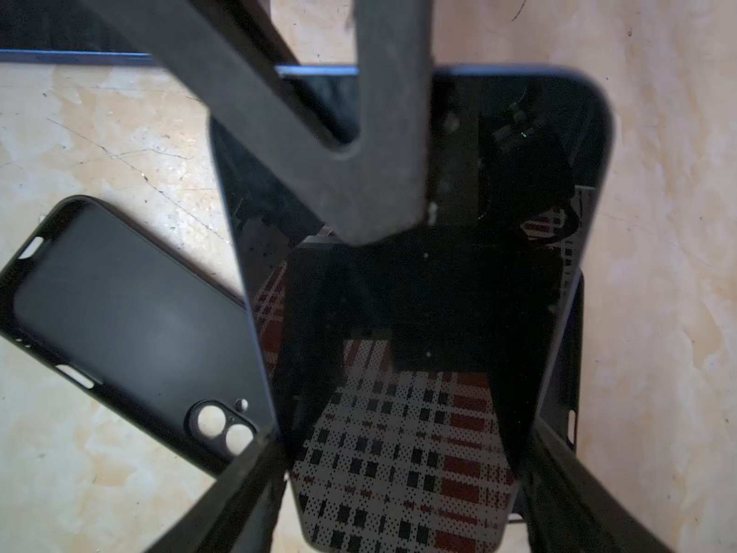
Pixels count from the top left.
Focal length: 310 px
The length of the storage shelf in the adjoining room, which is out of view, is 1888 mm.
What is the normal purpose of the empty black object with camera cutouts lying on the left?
Protecting a mobile phone.
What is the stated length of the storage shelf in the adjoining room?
The stated length of the storage shelf is 1888 mm.
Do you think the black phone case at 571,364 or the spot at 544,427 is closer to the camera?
The spot at 544,427
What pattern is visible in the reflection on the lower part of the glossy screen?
The reflection shows a checked, plaid-like pattern.
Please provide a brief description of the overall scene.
A smartphone with a dark, glossy screen is held close to the camera above a pale, marbled surface. An empty black phone case lies on the surface to the left, and another black item is partly hidden behind the phone. Dark gripper parts extend into view from the top and bottom of the image.
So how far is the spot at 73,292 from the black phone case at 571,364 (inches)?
11.1 inches
